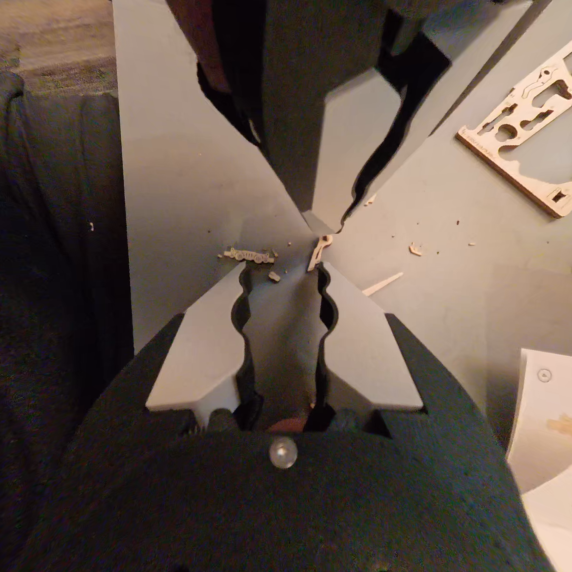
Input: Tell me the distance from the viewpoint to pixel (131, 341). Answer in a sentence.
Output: The picture puts pixel (131, 341) at a depth of 5.9 inches.
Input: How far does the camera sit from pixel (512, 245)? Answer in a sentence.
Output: The camera is separated from pixel (512, 245) by 6.2 inches.
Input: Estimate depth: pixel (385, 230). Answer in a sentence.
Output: Pixel (385, 230) appears at a camera distance of 6.4 inches.
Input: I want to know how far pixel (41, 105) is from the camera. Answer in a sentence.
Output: The distance from the camera to pixel (41, 105) comes out to 7.6 inches.
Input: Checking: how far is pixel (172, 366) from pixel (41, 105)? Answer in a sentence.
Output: Measured in 3D, the distance from pixel (172, 366) to pixel (41, 105) is 10.4 inches.
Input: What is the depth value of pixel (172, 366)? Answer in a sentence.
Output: The distance between the lens and pixel (172, 366) is 2.8 inches.
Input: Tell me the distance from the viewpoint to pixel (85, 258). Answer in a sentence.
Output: Relative to the camera, pixel (85, 258) sits at a depth of 6.1 inches.
